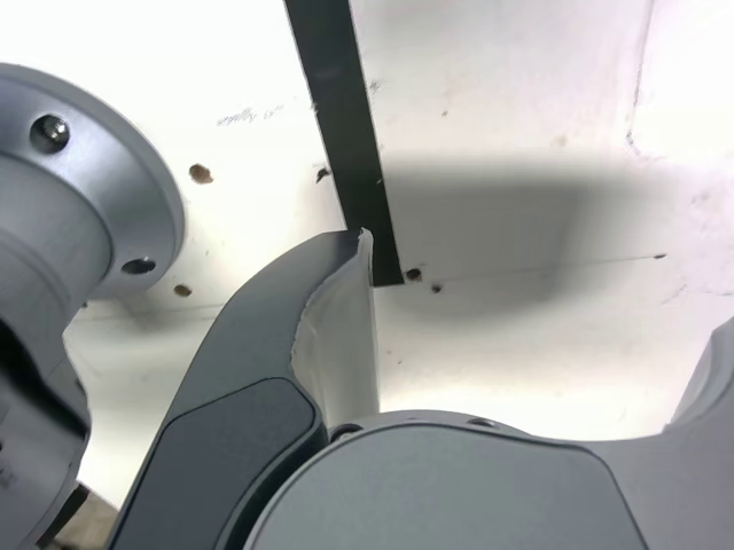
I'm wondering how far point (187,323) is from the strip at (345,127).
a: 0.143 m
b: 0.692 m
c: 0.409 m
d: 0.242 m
a

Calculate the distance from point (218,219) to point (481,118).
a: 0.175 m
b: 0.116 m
b

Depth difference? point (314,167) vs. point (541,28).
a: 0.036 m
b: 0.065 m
a

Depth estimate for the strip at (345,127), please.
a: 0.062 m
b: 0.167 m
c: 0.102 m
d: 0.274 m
b

